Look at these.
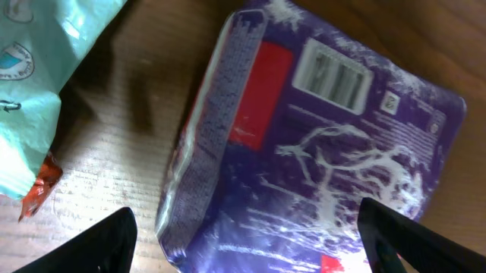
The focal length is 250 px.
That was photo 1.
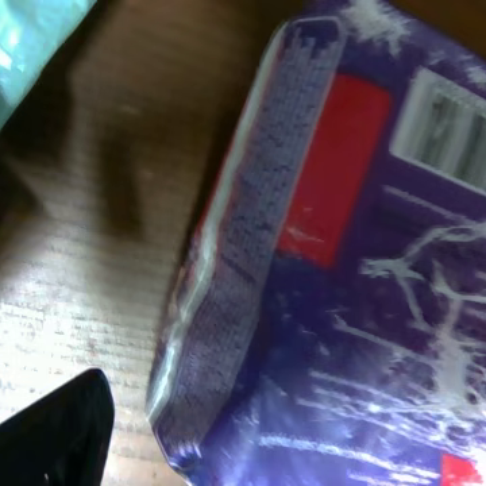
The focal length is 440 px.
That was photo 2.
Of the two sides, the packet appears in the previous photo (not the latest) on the right.
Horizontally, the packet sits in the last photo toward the right.
